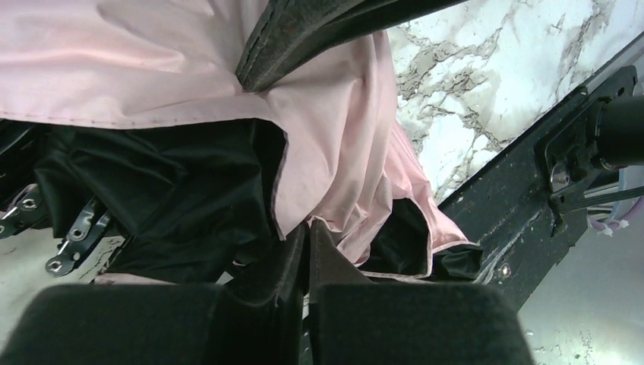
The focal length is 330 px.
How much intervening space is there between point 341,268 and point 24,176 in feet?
0.32

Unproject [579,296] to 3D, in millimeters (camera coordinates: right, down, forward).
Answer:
(255, 110, 326)

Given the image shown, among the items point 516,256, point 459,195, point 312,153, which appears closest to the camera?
point 312,153

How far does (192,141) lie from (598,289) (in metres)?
0.44

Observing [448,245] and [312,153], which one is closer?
[312,153]

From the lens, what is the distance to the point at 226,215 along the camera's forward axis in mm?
89

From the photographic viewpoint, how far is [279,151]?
10.1 cm

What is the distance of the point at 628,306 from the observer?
39.5 cm

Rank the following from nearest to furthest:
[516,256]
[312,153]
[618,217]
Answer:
[312,153], [516,256], [618,217]

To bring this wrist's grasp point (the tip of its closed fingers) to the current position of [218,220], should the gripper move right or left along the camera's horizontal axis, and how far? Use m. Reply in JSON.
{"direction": "left", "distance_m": 0.022}

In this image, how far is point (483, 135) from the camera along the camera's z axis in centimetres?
23.6

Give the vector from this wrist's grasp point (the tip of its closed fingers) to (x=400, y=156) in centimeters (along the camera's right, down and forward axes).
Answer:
(4.3, -3.3, 0.8)

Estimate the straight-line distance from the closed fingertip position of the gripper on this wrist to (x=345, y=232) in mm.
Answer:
21

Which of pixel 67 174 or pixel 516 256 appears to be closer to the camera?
pixel 67 174

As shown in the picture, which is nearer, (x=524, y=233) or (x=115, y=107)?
(x=115, y=107)

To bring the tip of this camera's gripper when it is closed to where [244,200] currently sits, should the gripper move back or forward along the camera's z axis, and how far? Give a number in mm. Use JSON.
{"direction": "back", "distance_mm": 59}

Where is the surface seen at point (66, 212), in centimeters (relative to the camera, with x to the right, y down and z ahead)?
(-6.4, 0.7, 8.1)

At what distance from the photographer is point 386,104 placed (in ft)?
0.40

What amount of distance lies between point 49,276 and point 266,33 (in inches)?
4.51

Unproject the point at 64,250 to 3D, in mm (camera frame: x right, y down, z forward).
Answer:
(-64, 16, 80)

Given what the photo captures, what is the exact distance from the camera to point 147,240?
8.1 centimetres

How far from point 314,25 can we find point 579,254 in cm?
36.9

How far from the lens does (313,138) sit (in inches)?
4.19

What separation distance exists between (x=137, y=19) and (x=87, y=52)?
0.046ft

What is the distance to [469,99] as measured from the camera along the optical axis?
22.6 cm

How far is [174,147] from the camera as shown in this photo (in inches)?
3.22

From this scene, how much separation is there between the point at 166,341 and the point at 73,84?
0.07 metres
